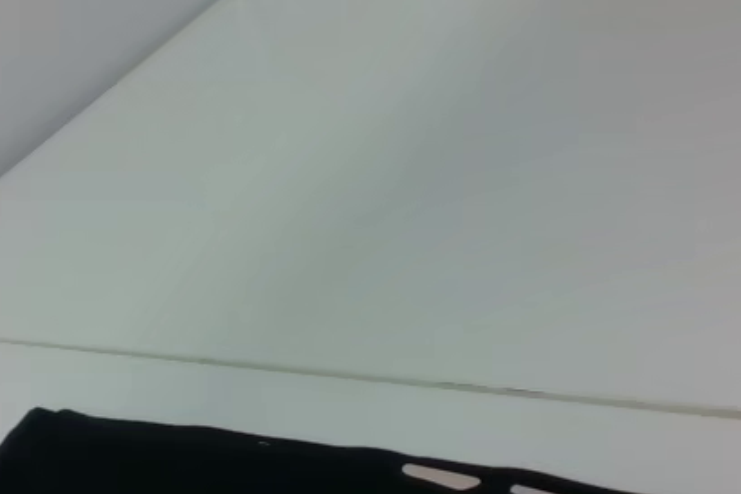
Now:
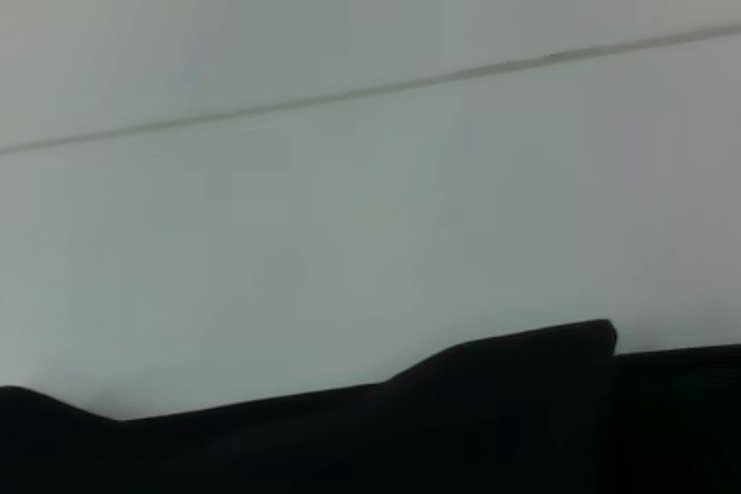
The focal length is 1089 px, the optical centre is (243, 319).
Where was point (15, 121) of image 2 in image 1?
[85, 328]
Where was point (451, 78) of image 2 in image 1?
[435, 385]
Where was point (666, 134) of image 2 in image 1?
[580, 469]
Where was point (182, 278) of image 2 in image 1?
hidden
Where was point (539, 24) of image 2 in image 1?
[512, 364]
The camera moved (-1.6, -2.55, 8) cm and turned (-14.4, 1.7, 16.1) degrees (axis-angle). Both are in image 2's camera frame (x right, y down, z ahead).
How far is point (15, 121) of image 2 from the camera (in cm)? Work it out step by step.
Same point in image 1: (85, 328)
Lens distortion: small
Without the rotation = (85, 328) rotated by (14.4, -1.7, -16.1) degrees = (18, 102)
Disparity in y = 102 - 121 = -19 px
Pixels from centre = 102 - 319 = -217 px
Depth = (focal length · move down - pixels from centre · move ahead) / disparity = (1089 · (-2.55) - (-217) · 8) / (-19) = (-2776.95 - (-1736)) / (-19) = -1040.95 / (-19) = 54.8 cm
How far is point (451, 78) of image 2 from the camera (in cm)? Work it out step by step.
Same point in image 1: (435, 385)
Lens distortion: small
Without the rotation = (435, 385) rotated by (14.4, -1.7, -16.1) degrees = (378, 60)
Disparity in x = 378 - 451 = -73 px
Pixels from centre = 378 - 243 = 135 px
Depth = (focal length · move right - pixels from centre · move ahead) / disparity = (1089 · (-1.6) - 135 · 8) / (-73) = (-1742.4 - 1080) / (-73) = -2822.4 / (-73) = 38.7 cm
